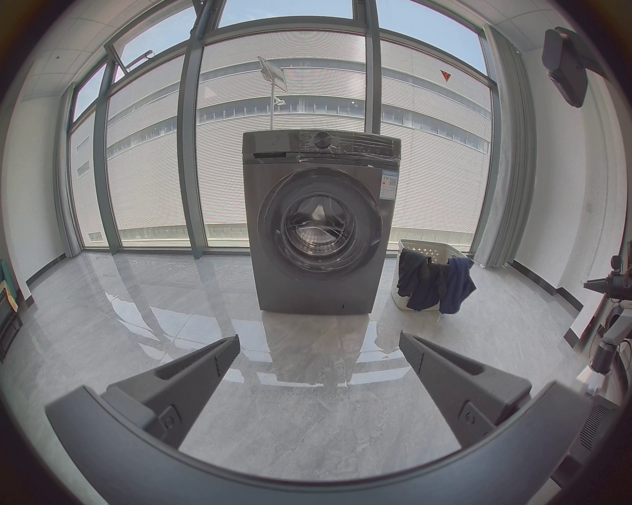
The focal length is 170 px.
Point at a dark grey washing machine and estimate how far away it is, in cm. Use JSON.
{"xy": [319, 192], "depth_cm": 60.1}
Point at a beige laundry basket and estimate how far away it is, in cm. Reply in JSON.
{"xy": [437, 251], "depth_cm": 96.7}
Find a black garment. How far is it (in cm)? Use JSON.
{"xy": [422, 277], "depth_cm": 72.5}
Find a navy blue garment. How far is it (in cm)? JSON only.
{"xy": [461, 286], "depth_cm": 70.6}
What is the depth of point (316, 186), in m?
0.586
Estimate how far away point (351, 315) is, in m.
0.870
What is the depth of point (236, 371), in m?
0.554
